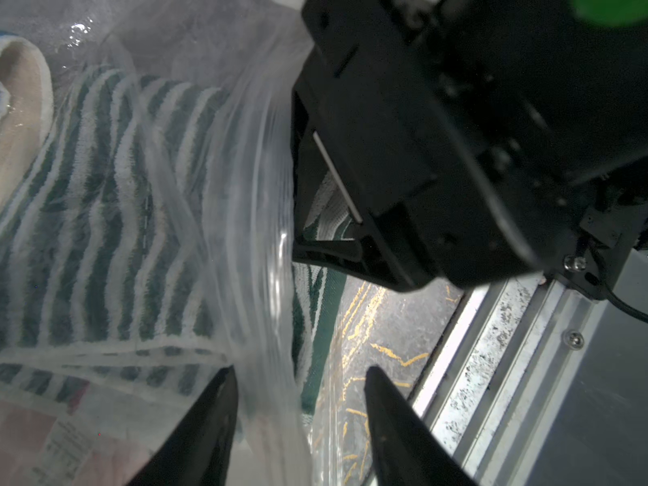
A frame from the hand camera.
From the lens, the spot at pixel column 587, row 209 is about 8.1 inches away.
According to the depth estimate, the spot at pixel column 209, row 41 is 7.4 inches from the camera.
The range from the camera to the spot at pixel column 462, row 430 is 7.8 inches.
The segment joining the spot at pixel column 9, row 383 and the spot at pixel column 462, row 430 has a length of 10.7 inches.
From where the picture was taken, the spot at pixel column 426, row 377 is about 7.7 inches away.
